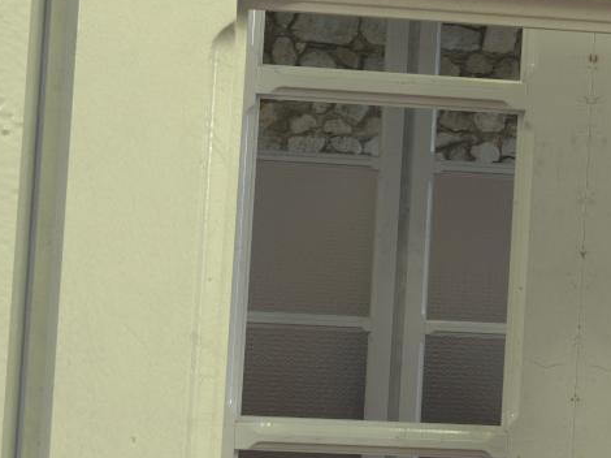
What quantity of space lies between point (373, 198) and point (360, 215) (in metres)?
0.05

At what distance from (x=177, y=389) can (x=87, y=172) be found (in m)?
0.11

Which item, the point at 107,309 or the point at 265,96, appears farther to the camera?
the point at 265,96

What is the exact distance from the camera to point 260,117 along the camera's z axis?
294 cm

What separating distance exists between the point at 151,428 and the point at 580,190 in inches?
38.0

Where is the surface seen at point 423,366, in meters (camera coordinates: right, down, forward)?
(0.30, 0.35, 2.98)

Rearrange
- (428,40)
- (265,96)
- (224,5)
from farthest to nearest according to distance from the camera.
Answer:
(428,40) > (265,96) > (224,5)

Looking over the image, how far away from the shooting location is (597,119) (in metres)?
1.43

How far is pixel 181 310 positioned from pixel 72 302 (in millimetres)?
53

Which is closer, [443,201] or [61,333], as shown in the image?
[61,333]

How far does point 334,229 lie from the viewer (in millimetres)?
2958

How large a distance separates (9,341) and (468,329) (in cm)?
246

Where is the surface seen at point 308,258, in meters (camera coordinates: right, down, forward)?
(0.01, 0.07, 2.96)

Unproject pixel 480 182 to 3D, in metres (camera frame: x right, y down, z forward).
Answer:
(0.45, -0.12, 2.96)

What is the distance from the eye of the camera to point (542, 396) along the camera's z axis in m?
1.45

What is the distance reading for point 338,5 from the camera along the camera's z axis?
0.58 meters

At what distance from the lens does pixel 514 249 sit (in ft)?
4.76

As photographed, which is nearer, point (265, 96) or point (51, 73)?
point (51, 73)

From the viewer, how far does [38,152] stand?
61cm

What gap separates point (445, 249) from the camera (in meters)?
2.97

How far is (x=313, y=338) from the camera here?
297 centimetres

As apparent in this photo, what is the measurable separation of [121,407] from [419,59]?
2.43m

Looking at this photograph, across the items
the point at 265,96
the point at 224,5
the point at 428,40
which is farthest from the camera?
the point at 428,40
